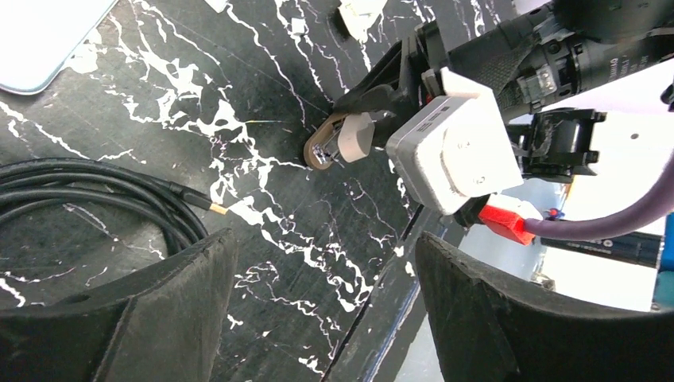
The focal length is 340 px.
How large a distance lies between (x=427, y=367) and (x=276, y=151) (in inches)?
15.79

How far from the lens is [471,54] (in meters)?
0.200

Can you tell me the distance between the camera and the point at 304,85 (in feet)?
0.912

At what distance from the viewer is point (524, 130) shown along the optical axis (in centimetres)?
44.8

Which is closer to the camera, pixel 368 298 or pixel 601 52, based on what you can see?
pixel 601 52

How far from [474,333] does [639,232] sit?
32.99 inches

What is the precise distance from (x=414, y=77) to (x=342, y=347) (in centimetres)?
27.8

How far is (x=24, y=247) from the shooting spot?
17.0 centimetres

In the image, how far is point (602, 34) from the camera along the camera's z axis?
0.157 m

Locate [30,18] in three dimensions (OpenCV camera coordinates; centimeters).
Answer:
(-14.3, -8.3, 16.2)

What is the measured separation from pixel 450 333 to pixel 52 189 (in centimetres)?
18.7

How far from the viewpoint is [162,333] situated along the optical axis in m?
0.083

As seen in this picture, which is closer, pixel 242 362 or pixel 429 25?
pixel 429 25

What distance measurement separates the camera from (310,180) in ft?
0.967

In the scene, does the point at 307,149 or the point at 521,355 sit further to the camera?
the point at 307,149

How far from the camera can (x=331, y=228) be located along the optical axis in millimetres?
320

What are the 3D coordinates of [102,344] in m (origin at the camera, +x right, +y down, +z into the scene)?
(-0.041, 0.027, 0.061)
